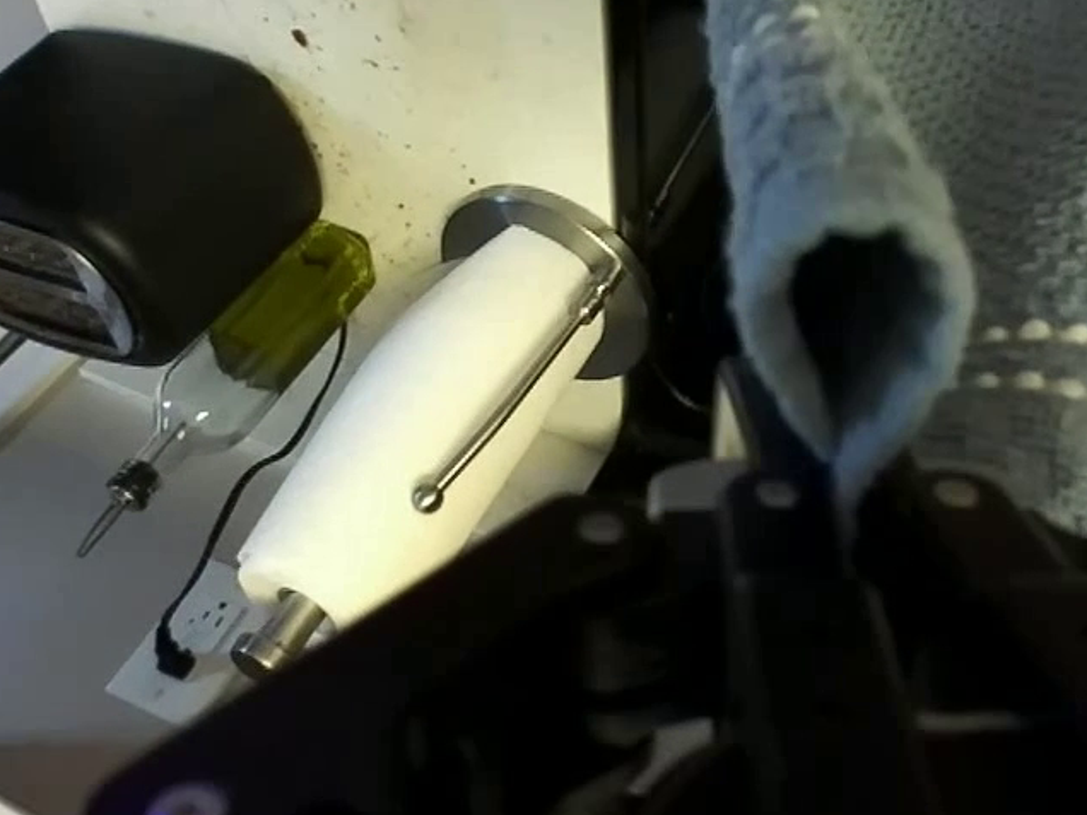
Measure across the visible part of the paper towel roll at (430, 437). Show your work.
Real size ≈ 11.5 cm
Endpoints: (348, 383), (501, 483)
Size in pixels = √((501 - 348)² + (483 - 383)²) = 183 px
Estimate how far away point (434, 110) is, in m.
0.821
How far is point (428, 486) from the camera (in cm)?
72.2
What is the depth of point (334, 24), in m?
0.808
